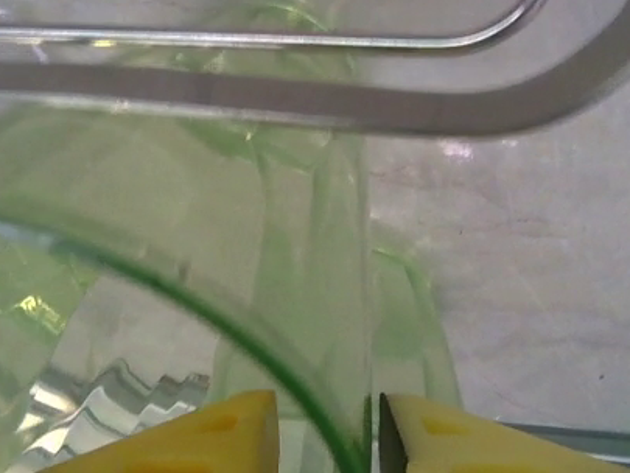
Q1. What's the depth to the point at (565, 327)?
A1. 22.9 cm

Q2. Check which of the point at (66, 413) and the point at (405, 235) is farther from the camera.
A2. the point at (66, 413)

Q3. does the point at (185, 349) exceed 40 cm in distance from the camera
True or false?
A3. false

Q4. how far the point at (509, 349) from the point at (399, 28)
A4. 13.2 cm

Q5. As seen in the photo, which lies farther from the camera: the point at (509, 349) or the point at (399, 28)?
A5. the point at (509, 349)

Q6. How far does the camera sit from the point at (618, 185)?
A6. 19.4 cm

Q7. how far the point at (66, 413) from the point at (565, 327)
A7. 20.3 cm

